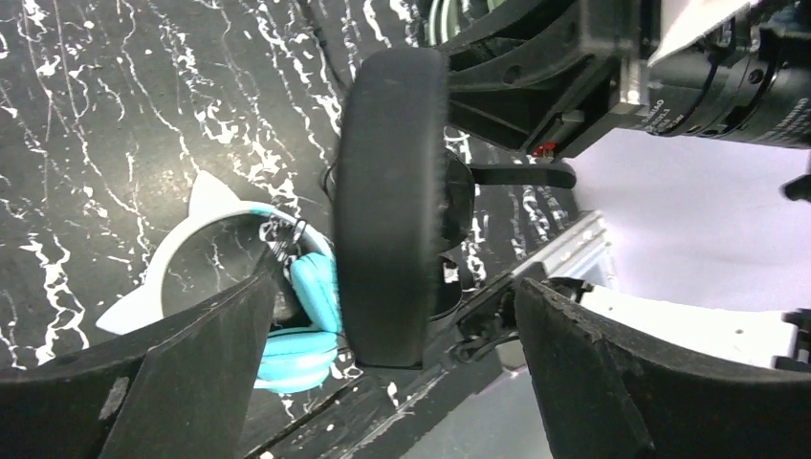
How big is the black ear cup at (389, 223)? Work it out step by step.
Real size ≈ 12.9 cm
Endpoints: (386, 366), (393, 50)
Size in the image = √((393 − 386)² + (366 − 50)²) = 316 px
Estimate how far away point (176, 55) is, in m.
0.412
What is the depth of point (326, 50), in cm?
50.0
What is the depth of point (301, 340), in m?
0.397
